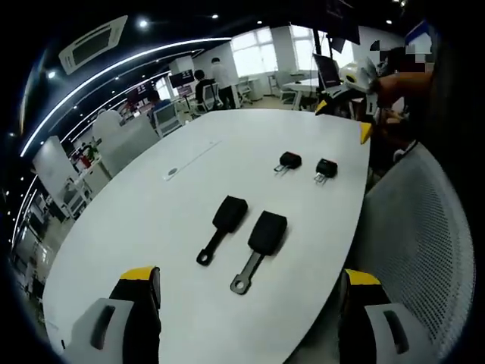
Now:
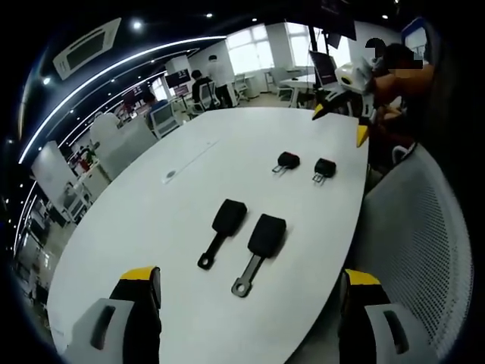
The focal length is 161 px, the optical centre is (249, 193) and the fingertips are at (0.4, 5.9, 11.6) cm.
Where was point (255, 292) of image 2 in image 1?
[253, 289]
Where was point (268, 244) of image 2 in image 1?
[269, 242]
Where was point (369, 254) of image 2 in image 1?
[370, 252]
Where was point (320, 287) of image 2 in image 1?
[320, 286]
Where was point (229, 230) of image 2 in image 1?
[230, 227]
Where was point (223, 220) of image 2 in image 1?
[224, 216]
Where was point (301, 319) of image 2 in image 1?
[300, 318]
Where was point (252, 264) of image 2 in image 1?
[252, 261]
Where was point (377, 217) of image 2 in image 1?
[378, 215]
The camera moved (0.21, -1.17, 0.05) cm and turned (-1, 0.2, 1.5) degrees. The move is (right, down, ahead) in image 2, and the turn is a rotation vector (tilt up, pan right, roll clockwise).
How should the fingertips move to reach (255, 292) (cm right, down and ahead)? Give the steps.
Match in image 1: (253, 289)
Lens distortion: too large to triangulate
Depth ~ 22.6 cm
Right of the camera ~ 0.9 cm
Down from the camera ~ 16.1 cm
From the fingertips = (right, down, depth) - fingertips = (0.9, 16.1, 22.6) - (0.4, 5.9, 11.6) = (0.5, 10.2, 11.0) cm
Is that point where the fingertips would close? no
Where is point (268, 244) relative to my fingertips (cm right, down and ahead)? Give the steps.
Match in image 1: (269, 242)
Lens distortion: small
Corrected for the turn = (269, 242) rotated by (1, -0.2, -1.5) degrees = (270, 238)
Disparity in y = 238 - 244 = -6 px, too small to triangulate
Depth ~ 25.6 cm
Right of the camera ~ 3.2 cm
Down from the camera ~ 8.6 cm
From the fingertips = (right, down, depth) - fingertips = (3.2, 8.6, 25.6) - (0.4, 5.9, 11.6) = (2.8, 2.7, 14.0) cm
Is that point where the fingertips would close? no
